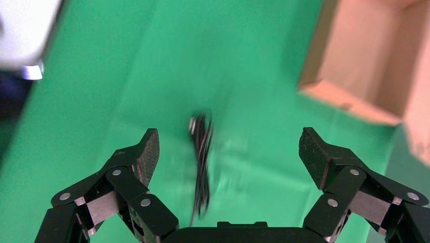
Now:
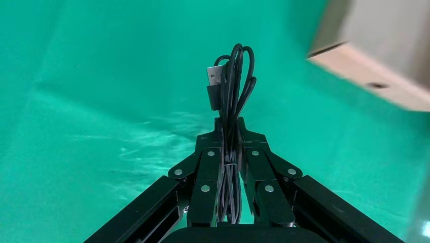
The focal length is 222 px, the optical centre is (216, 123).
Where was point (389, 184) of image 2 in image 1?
hidden
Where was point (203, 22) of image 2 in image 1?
[224, 67]
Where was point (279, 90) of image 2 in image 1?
[278, 113]
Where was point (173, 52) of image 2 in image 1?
[204, 89]
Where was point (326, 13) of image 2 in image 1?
[308, 56]
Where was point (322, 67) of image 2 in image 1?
[307, 94]
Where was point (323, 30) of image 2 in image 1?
[307, 69]
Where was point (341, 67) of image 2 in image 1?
[321, 95]
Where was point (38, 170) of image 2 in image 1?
hidden
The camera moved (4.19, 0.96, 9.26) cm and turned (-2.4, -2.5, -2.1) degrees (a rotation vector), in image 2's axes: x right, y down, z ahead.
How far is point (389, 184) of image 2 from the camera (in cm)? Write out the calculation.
In image 1: hidden, so can't triangulate
Depth ≈ 29.5 cm
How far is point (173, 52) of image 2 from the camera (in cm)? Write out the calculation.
In image 1: (204, 89)
Lens distortion: small
With the camera's turn undone = (204, 89) rotated by (2.4, 2.5, 2.1) degrees = (215, 79)
Parallax in x = 215 − 173 = 42 px
Pixels from centre = 215 − 216 = -1 px
Depth = (focal length × move right − pixels from centre × move ahead) ÷ parallax = (222 × 4.19 − (-1) × 9.26) ÷ 42 = (930.18 − (-9.26)) ÷ 42 = 939.44 ÷ 42 = 22.4 cm
